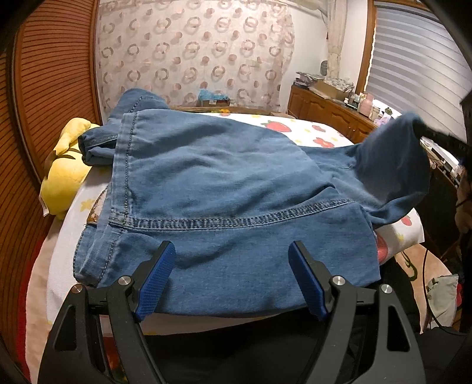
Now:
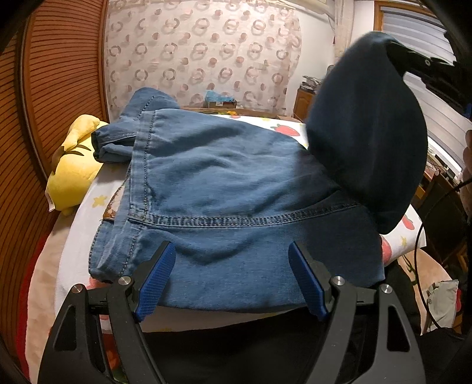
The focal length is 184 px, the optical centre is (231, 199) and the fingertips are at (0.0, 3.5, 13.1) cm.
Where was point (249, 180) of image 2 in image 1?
[233, 179]
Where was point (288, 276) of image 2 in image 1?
[273, 280]
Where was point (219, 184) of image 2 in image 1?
[201, 184]
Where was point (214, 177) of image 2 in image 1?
[197, 177]
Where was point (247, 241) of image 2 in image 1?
[229, 243]
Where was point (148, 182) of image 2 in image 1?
[128, 185]
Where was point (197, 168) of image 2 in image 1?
[179, 169]
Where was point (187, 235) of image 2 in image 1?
[167, 238]
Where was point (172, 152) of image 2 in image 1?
[154, 153]
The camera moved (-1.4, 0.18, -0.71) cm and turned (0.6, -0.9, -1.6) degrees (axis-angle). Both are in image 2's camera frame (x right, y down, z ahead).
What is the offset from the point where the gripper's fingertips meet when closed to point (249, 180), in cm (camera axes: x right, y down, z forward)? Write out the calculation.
In image 1: (233, 179)
Lens distortion: small
Corrected for the turn = (233, 179) rotated by (-0.6, 0.9, 1.6) degrees = (236, 181)
Disparity in x = 236 - 249 = -13 px
Pixels from centre = 236 - 231 = 5 px
Depth = (focal length * move right - pixels from centre * move ahead) / disparity = (184 * (-1.4) - 5 * (-0.71)) / (-13) = (-257.6 - (-3.55)) / (-13) = -254.05 / (-13) = 19.5 cm
Right of the camera = (x - centre x) * depth / focal length = (249 - 231) * 19.5 / 184 = 1.9 cm
Down from the camera = (y - centre y) * depth / focal length = (180 - 199) * 19.5 / 184 = -2.0 cm
From the fingertips = (right, down, depth) - fingertips = (1.9, -2.0, 19.5) - (0.0, 3.5, 13.1) = (1.9, -5.5, 6.4) cm
Between the fingers? no
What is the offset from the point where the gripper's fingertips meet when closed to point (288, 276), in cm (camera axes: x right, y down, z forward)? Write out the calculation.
In image 1: (273, 280)
Lens distortion: too large to triangulate
Depth ~ 13.8 cm
Right of the camera ~ 4.8 cm
Down from the camera ~ 6.4 cm
From the fingertips = (right, down, depth) - fingertips = (4.8, 6.4, 13.8) - (0.0, 3.5, 13.1) = (4.8, 2.9, 0.7) cm
Between the fingers? no
